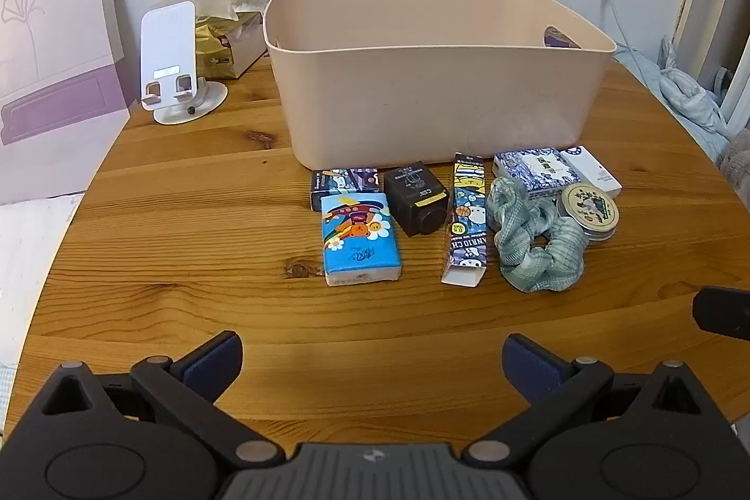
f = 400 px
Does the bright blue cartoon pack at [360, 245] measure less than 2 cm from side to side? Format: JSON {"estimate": false}
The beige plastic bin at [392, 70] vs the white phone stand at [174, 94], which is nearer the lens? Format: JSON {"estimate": "beige plastic bin"}
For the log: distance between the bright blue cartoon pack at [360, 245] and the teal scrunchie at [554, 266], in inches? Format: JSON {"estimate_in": 5.1}
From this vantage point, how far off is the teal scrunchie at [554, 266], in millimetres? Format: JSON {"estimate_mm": 242}
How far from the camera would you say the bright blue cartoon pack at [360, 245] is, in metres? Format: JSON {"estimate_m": 0.252}
